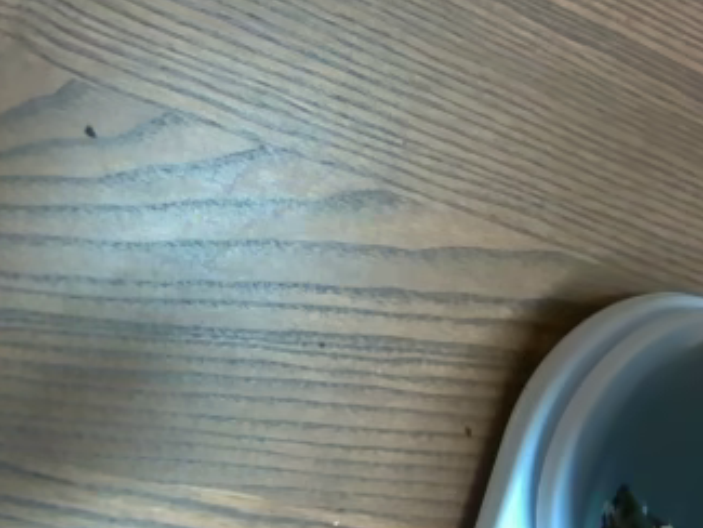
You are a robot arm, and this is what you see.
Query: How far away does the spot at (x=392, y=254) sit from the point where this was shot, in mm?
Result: 261 mm, roughly.
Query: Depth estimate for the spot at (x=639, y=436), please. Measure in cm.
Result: Close to 23 cm.
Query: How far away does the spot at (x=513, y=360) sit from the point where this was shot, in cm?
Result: 29 cm, roughly.
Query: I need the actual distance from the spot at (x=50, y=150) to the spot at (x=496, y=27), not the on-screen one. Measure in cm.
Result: Somewhere around 17 cm.
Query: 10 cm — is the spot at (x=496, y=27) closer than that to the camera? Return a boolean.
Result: False
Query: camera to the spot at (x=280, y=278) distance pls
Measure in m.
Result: Depth: 0.24 m.
